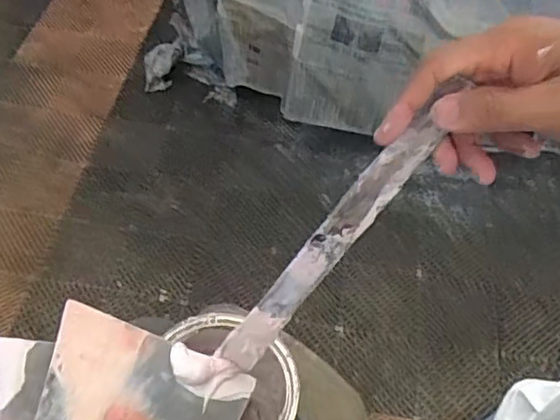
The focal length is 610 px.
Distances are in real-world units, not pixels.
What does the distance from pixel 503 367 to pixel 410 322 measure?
243mm

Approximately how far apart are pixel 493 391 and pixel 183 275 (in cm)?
82.5

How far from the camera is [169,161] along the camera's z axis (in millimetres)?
1831

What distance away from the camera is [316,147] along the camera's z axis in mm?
1861

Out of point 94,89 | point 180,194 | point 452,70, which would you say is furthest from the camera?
point 94,89

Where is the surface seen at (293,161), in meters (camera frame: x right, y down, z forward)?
(0.040, -0.149, 1.873)

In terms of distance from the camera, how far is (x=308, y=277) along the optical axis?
0.41 metres

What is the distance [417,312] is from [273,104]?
81.7 cm

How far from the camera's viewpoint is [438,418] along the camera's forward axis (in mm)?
1408

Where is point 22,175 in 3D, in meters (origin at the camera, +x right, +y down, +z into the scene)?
(-0.750, -0.101, 1.777)

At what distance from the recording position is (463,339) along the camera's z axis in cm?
153.4

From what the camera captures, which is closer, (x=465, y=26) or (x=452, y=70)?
(x=452, y=70)

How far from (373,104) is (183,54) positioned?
29.97 inches

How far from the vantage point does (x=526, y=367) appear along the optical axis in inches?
59.23

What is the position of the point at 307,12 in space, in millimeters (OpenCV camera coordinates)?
(68, -481, 1486)

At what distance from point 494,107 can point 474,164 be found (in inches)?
1.96

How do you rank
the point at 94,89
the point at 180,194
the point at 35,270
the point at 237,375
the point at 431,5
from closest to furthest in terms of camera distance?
1. the point at 237,375
2. the point at 431,5
3. the point at 35,270
4. the point at 180,194
5. the point at 94,89

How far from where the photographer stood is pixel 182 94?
2.00 metres

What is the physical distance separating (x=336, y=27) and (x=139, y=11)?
43.30 inches

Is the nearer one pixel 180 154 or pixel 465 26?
pixel 465 26

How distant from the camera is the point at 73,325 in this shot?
16.55 inches

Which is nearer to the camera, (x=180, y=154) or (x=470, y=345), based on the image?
(x=470, y=345)

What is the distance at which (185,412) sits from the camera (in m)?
0.42
